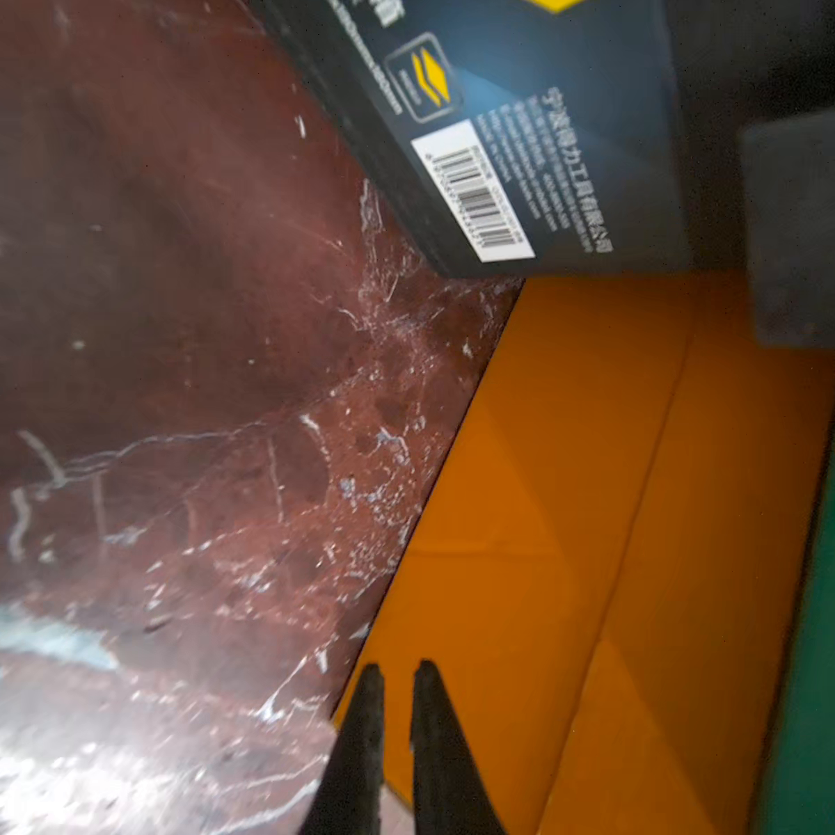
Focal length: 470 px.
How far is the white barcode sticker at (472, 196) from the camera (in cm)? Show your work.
Actual size ≈ 4.0 cm
Opposite edges: (440, 130), (504, 260)
Size in pixels = sqrt((504 - 440)^2 + (260 - 130)^2) = 145 px
Distance from the camera = focal length * actual size / size in pixels = 470 * 4.0 / 145 = 13.0 cm
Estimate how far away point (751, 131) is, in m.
0.074
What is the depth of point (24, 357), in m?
0.095
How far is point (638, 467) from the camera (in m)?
0.148
